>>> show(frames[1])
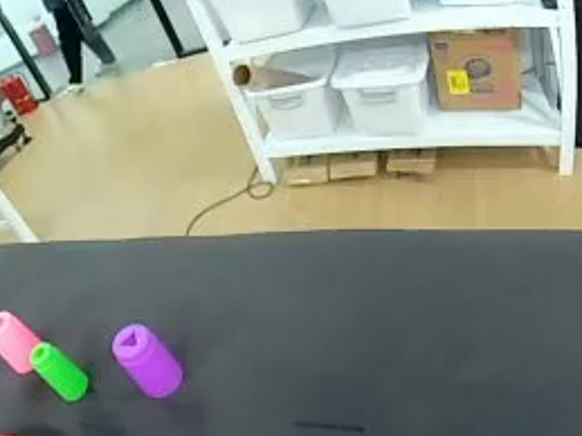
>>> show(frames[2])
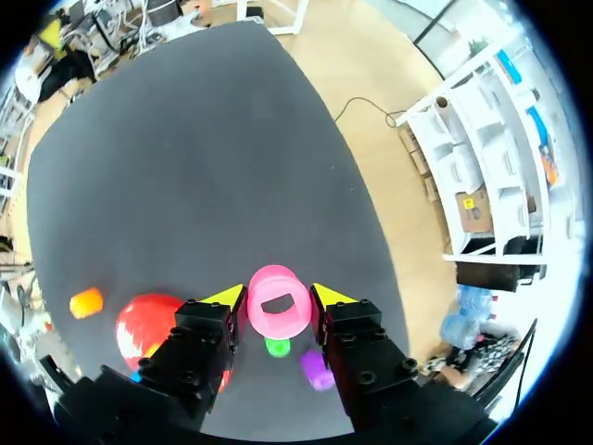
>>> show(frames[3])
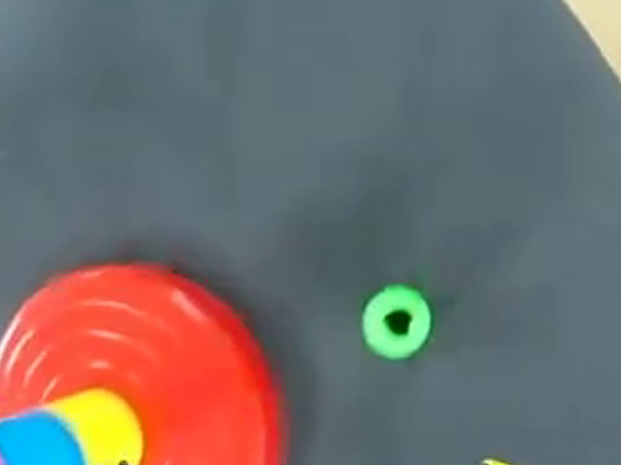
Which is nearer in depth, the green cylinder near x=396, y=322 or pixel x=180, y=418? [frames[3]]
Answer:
That would be the green cylinder near x=396, y=322.
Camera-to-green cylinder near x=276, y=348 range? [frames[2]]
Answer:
6.5 inches, roughly.
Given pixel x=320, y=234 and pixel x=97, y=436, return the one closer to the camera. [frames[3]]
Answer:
Pixel x=97, y=436 is the nearer one.
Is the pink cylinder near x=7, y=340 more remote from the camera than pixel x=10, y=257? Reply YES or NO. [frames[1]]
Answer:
NO
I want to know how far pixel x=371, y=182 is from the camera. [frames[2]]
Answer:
Roughly 42.5 inches.
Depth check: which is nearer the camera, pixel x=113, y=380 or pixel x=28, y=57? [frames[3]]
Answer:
Going with pixel x=113, y=380.
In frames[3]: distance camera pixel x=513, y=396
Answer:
Close to 8.0 inches.
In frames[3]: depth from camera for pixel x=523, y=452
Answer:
Maybe 7.8 inches.
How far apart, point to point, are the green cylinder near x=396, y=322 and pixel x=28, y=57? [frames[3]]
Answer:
~12.1 inches
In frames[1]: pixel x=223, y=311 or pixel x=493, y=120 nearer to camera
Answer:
Pixel x=223, y=311 is in front.
